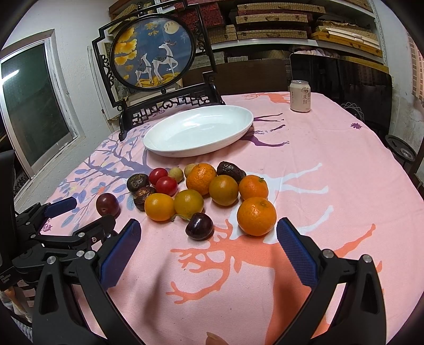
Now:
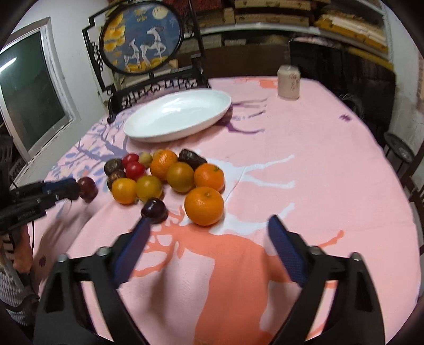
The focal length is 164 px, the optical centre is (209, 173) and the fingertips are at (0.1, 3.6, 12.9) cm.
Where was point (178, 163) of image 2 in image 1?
[219, 176]
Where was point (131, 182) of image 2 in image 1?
[167, 197]
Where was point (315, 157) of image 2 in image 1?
[339, 163]
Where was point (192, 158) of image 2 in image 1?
[233, 170]
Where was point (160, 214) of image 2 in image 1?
[207, 230]
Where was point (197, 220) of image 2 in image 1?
[252, 231]
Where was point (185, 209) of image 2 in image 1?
[238, 221]
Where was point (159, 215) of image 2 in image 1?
[206, 231]
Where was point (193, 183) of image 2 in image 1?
[237, 195]
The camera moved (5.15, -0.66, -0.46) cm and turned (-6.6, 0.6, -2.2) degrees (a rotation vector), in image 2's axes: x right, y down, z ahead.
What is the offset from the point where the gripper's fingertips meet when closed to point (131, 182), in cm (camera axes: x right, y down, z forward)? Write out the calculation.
In image 1: (167, 197)
Lens distortion: too large to triangulate
Depth by eye ≈ 20.6 cm
Right of the camera ≈ -10.8 cm
Down from the camera ≈ 1.2 cm
Offset = (right, down, depth) − fingertips = (-10.8, 1.2, 20.6) − (0.1, 3.6, 12.9) = (-10.9, -2.4, 7.7) cm
Between the fingers? no
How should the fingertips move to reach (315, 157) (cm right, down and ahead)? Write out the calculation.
In image 1: (339, 163)
Lens distortion: too large to triangulate
Depth by eye ≈ 20.7 cm
Right of the camera ≈ 15.8 cm
Down from the camera ≈ -2.4 cm
Offset = (right, down, depth) − fingertips = (15.8, -2.4, 20.7) − (0.1, 3.6, 12.9) = (15.7, -6.0, 7.8) cm
Between the fingers? no
